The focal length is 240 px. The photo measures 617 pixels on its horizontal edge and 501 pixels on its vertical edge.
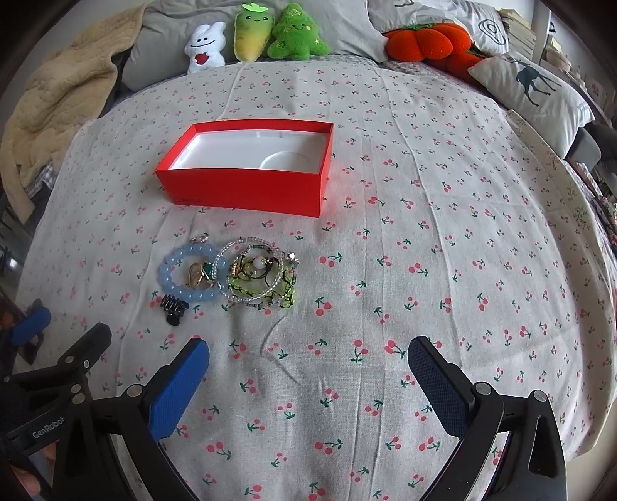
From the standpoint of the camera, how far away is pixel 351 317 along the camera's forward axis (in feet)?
0.59

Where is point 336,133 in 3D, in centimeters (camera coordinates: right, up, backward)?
(3.5, 18.5, -28.1)

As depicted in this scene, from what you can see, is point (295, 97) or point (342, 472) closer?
point (342, 472)

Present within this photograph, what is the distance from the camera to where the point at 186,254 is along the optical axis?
21.1cm

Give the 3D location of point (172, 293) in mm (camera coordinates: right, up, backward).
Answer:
(-126, -21, -191)

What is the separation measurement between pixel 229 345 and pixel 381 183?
0.23 m

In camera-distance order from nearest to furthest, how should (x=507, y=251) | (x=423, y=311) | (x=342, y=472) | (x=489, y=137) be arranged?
(x=342, y=472) → (x=423, y=311) → (x=507, y=251) → (x=489, y=137)

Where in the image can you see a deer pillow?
(536, 87)

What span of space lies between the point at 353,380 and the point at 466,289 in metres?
0.14

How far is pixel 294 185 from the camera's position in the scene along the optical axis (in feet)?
0.64

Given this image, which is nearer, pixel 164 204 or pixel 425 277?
pixel 425 277

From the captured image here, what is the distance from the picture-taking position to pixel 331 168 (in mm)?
263

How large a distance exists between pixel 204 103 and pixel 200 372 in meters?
0.46

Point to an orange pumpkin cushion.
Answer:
[422,44]

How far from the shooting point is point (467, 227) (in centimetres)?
22.1

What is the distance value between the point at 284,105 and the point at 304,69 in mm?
132

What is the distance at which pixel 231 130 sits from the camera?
9.32 inches

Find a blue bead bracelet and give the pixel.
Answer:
(169, 278)

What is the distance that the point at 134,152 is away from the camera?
0.29 metres

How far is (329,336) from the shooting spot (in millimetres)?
171

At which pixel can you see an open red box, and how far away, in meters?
(246, 185), 0.203 meters
